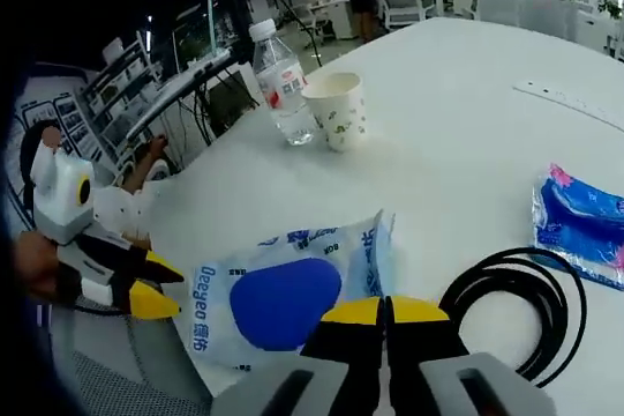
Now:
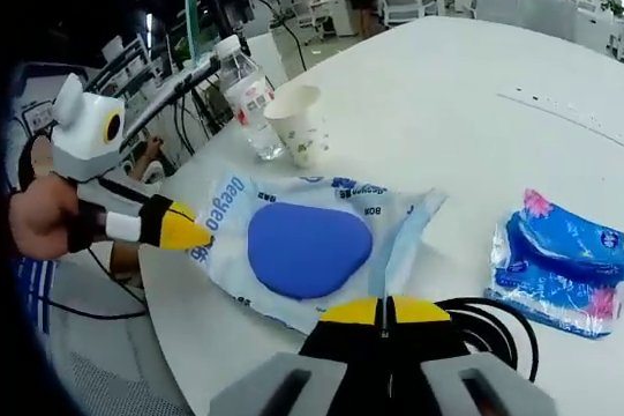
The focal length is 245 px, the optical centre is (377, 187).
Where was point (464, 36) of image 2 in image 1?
[472, 36]
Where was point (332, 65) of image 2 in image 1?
[348, 61]
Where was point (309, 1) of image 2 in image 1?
[308, 5]
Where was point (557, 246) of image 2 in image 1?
[584, 207]
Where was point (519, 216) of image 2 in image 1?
[552, 181]
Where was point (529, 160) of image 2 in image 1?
[548, 142]
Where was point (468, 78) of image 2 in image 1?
[483, 72]
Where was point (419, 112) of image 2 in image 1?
[443, 101]
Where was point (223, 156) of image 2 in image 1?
[242, 145]
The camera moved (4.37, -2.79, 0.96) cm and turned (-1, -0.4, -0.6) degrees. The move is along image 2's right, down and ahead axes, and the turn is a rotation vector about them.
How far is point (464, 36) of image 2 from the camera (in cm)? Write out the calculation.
Match in image 1: (472, 36)
Lens distortion: too large to triangulate
Depth ≈ 56.3 cm
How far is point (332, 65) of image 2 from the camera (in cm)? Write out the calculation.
Match in image 1: (348, 61)
Lens distortion: too large to triangulate
Depth ≈ 53.0 cm
